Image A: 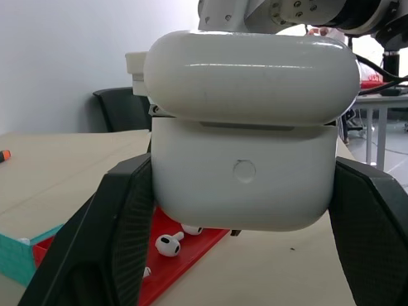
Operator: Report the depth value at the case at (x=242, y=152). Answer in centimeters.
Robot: 8.4 cm.
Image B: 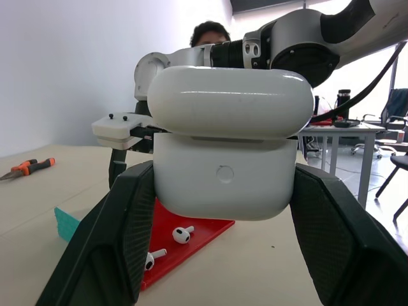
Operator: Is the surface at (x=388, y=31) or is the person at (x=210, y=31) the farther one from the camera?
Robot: The person at (x=210, y=31).
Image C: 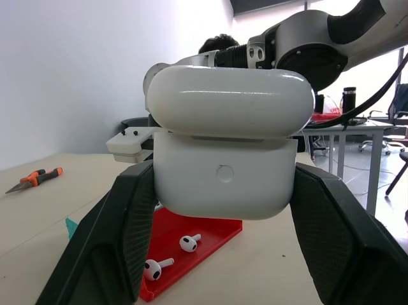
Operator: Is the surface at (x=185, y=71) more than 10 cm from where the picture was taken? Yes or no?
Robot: No.
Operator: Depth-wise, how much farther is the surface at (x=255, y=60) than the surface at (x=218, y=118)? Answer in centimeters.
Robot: 20.4 cm.
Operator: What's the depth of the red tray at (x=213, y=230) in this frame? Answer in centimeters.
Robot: 32.3 cm.
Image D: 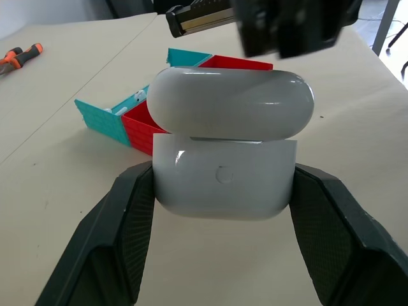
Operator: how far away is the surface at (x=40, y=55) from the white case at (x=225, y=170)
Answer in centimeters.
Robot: 68.2 cm.
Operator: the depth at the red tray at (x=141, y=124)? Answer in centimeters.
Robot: 22.5 cm.
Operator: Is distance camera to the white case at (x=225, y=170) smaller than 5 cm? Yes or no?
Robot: No.
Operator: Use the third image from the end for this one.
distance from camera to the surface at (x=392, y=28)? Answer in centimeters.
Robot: 22.6 cm.
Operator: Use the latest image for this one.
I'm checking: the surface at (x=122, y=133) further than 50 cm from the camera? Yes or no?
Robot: No.
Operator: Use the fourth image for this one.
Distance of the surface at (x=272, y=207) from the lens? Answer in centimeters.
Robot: 8.5 cm.
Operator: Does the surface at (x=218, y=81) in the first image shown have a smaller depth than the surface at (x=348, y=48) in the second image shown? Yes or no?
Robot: Yes.
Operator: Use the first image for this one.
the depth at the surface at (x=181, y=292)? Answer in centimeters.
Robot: 24.6 cm.
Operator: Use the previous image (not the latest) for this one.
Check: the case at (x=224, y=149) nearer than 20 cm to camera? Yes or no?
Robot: Yes.
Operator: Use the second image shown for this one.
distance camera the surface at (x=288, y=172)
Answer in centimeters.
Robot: 8.6 cm.
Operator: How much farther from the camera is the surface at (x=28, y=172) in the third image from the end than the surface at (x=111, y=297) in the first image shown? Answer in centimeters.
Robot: 53.1 cm.
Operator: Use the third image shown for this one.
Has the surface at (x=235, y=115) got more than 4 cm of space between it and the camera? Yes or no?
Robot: Yes.
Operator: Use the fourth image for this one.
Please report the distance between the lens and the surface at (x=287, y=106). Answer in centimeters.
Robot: 7.8 cm.
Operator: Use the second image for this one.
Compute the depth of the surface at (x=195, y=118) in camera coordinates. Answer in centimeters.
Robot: 7.7 cm.
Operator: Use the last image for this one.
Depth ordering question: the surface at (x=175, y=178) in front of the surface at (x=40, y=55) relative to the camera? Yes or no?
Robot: Yes.
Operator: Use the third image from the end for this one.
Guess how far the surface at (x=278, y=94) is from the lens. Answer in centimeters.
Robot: 7.4 cm.
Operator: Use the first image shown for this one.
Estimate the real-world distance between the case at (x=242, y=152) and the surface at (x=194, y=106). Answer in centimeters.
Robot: 1.8 cm.
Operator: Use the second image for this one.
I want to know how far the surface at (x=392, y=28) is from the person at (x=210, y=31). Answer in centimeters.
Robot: 78.7 cm.
